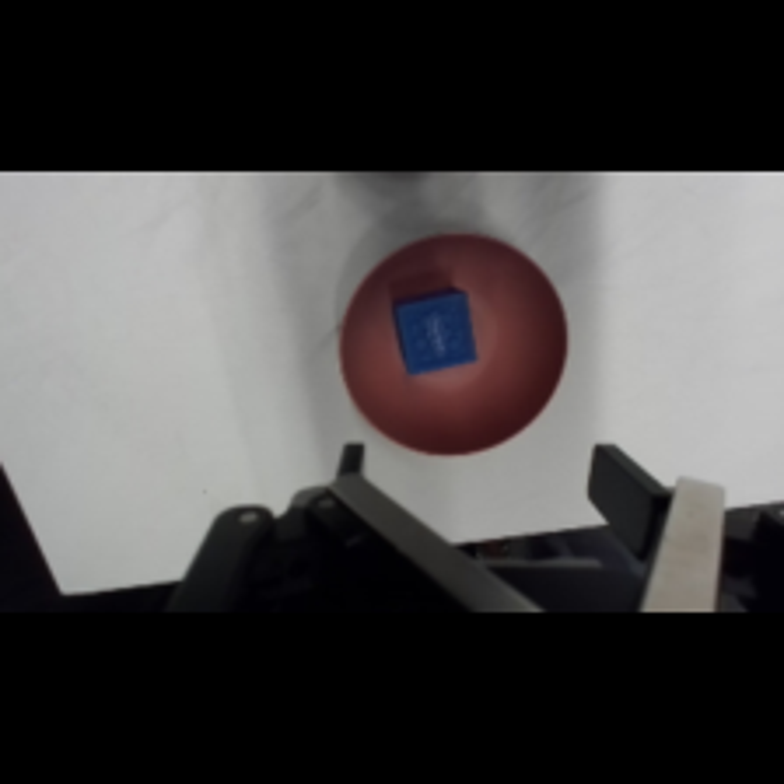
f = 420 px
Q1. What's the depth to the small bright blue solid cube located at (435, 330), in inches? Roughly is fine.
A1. The depth is 14 in.

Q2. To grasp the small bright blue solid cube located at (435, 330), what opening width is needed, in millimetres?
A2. 60 mm

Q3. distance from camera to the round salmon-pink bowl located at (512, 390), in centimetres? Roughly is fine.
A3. The depth is 37 cm.

